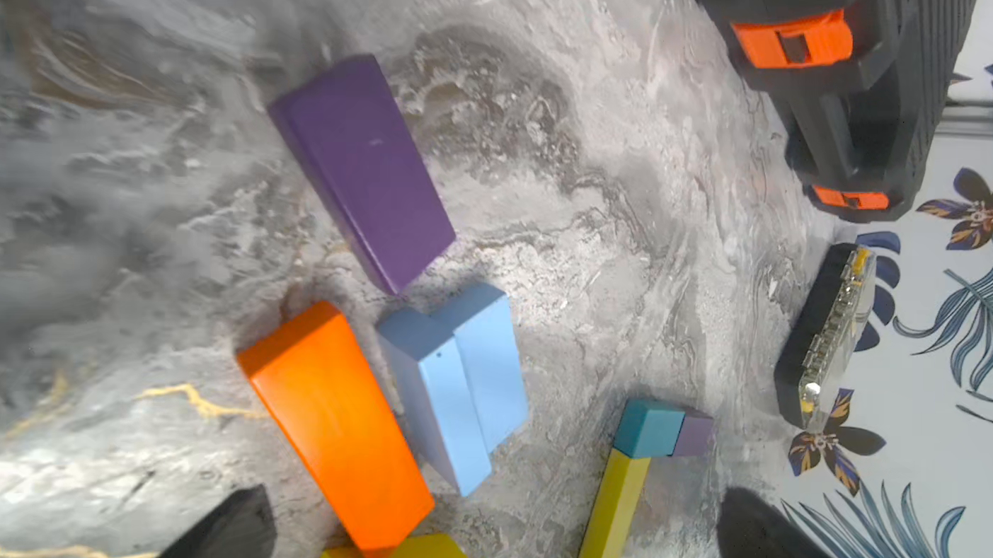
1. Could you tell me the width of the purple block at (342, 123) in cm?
3.0
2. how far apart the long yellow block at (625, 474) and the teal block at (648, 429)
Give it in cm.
2.9
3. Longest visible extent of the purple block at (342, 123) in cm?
5.9
